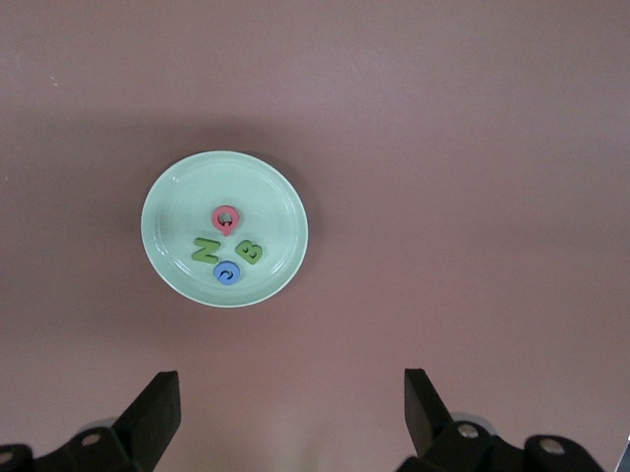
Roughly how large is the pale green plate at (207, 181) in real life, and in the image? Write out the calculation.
Actual size ≈ 19.6 cm
Edge pixels: (142, 229), (307, 229)
Size in the image = 307 - 142 = 165 px
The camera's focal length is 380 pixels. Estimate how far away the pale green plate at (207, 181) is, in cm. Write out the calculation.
Distance = focal length × actual size / size in the image = 380 × 19.6 / 165 = 45.1 cm
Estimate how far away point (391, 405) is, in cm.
59.6
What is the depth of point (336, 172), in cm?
46.9
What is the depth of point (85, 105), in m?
0.42
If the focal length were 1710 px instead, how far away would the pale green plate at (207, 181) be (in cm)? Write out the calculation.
Distance = focal length × actual size / size in the image = 1710 × 19.6 / 165 = 203.1 cm
